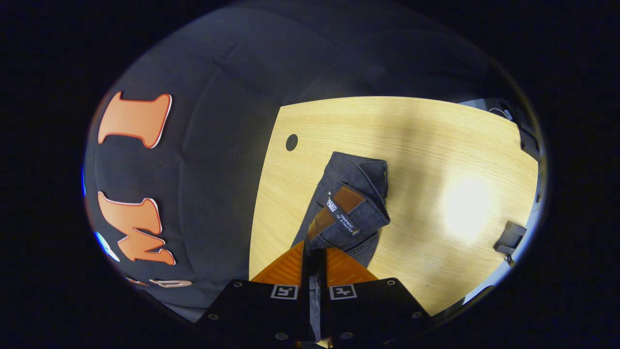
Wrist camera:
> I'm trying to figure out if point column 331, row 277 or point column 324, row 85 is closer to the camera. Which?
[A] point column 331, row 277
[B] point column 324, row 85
A
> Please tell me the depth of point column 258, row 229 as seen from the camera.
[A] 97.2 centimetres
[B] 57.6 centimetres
B
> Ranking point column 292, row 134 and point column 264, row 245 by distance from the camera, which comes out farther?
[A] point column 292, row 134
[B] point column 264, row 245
B
